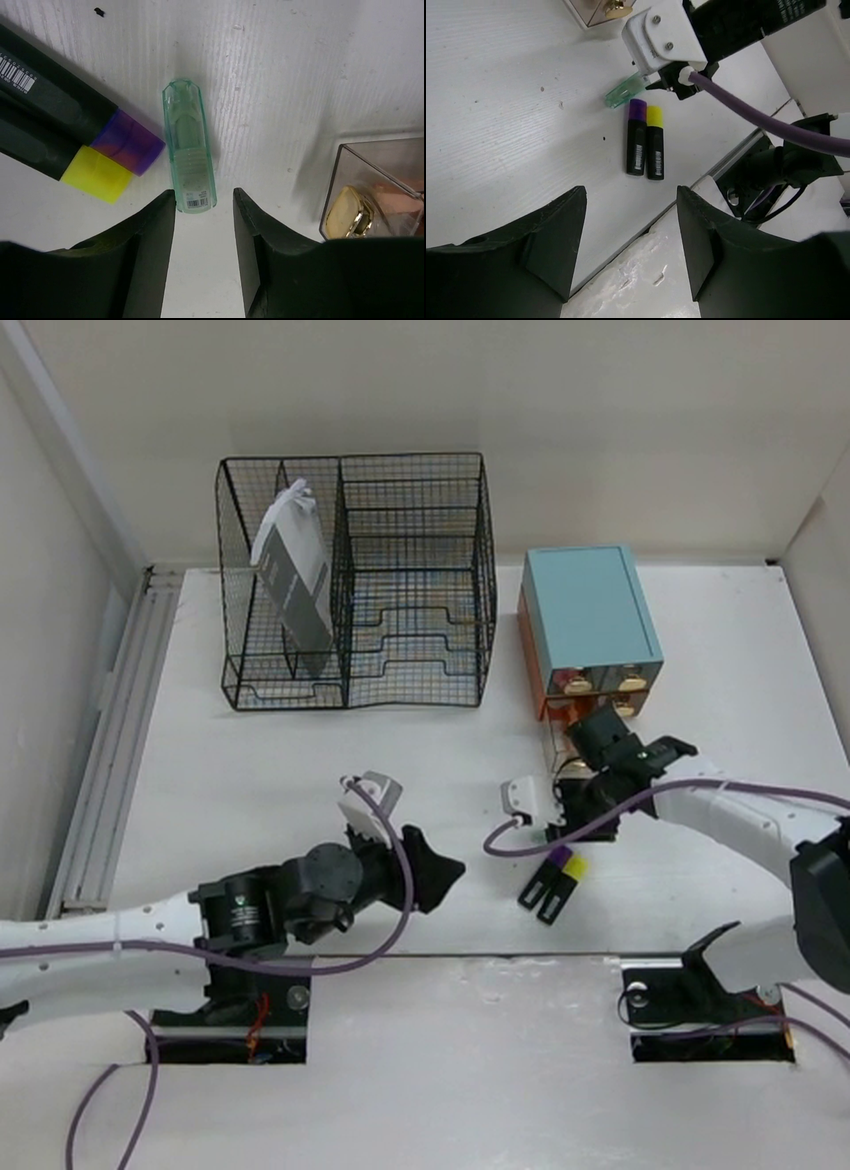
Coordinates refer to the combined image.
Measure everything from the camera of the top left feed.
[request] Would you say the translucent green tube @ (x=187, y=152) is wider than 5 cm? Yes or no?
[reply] no
